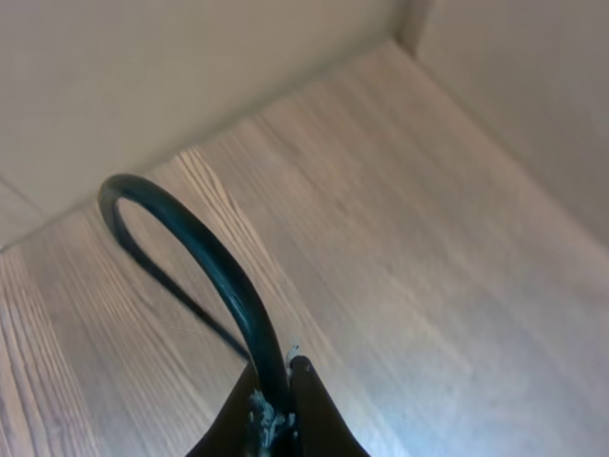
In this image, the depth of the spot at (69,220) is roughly 56.0 centimeters.
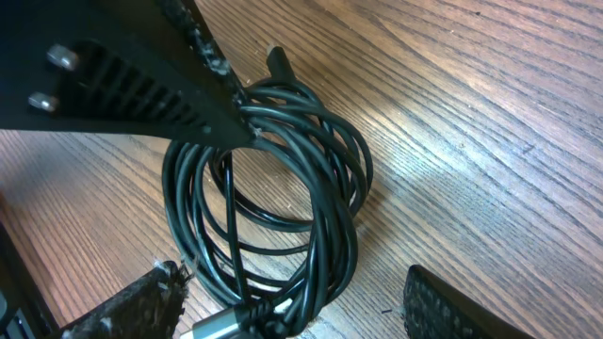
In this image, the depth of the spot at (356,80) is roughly 19.8 centimeters.
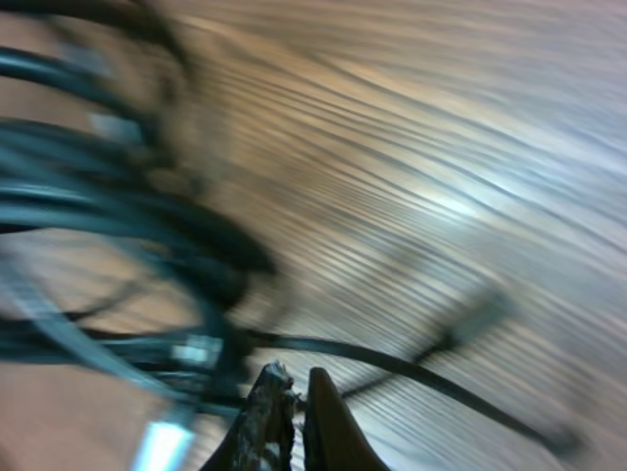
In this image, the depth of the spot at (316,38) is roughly 23.0 centimeters.
